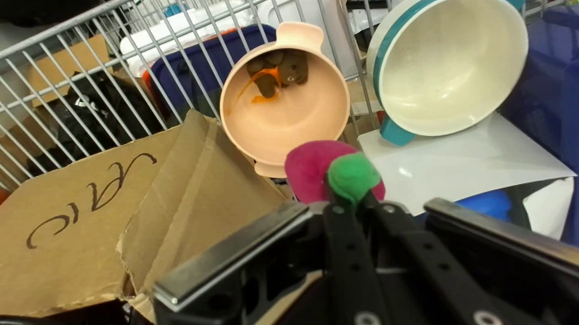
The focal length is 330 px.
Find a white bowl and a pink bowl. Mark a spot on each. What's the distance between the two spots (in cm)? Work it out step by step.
White bowl: pixel (453, 63), depth ≈ 33.4 cm
Pink bowl: pixel (294, 122), depth ≈ 35.6 cm
Gap across the image ≈ 16.8 cm
Depth gap = 35.6 - 33.4 = 2.2 cm
Straight-line distance = √(gap across the image² + depth gap²) = √(16.8² + 2.2²) = 16.9 cm
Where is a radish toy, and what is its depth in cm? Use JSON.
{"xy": [318, 169], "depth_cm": 17.8}
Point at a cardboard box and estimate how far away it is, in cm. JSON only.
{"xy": [194, 207], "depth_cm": 26.4}
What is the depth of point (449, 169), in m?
0.29
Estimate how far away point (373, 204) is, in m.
0.14
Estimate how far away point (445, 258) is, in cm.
9.2
